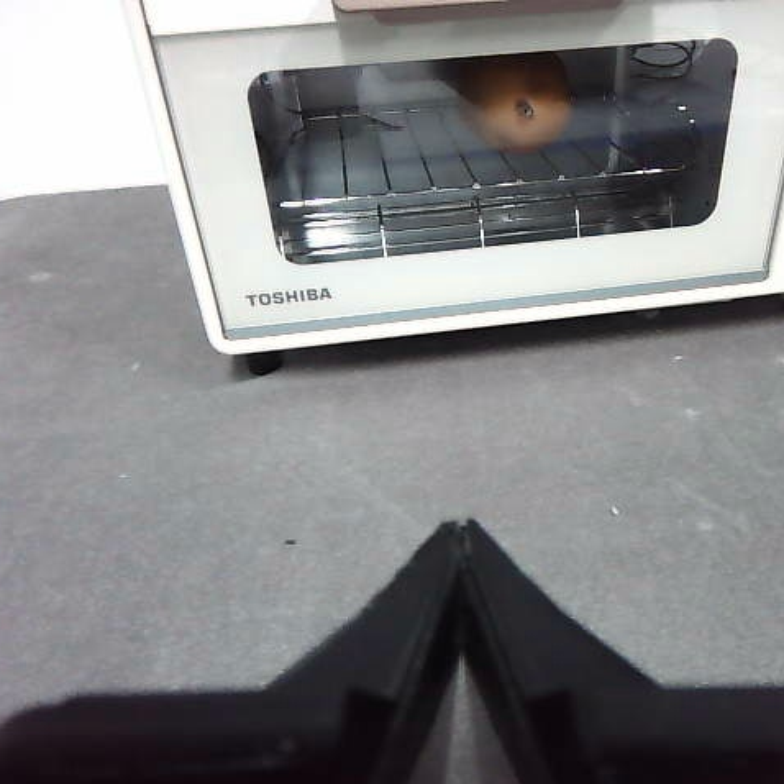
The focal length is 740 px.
**Can you see if the cream-white oven @ (x=528, y=281) is left of the fingertips?**
no

**How much does the wrist need to advance for the fingertips to be even with the cream-white oven @ (x=528, y=281)?**
Close to 0.277m.

